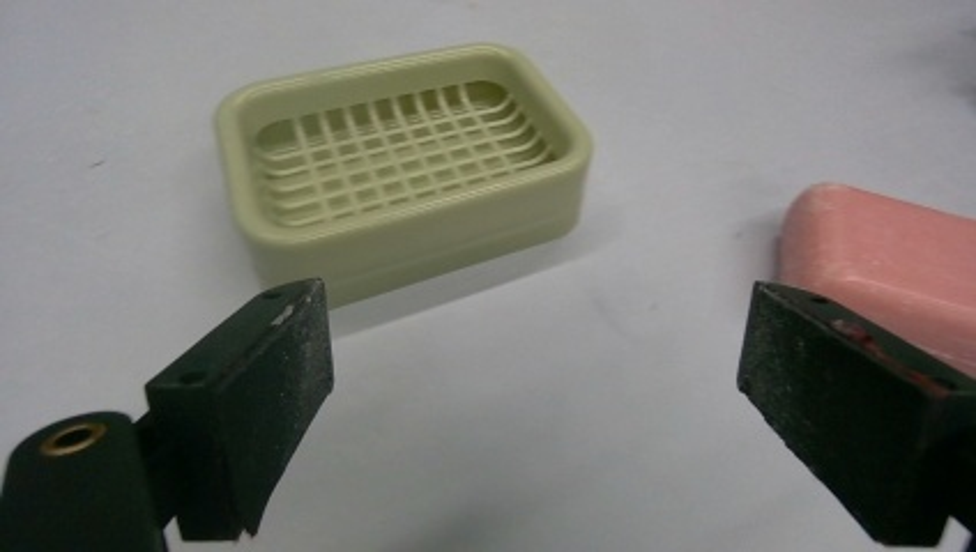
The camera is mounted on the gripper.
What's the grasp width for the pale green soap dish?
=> 11.9cm
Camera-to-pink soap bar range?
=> 15.9cm
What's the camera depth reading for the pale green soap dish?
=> 18.6cm
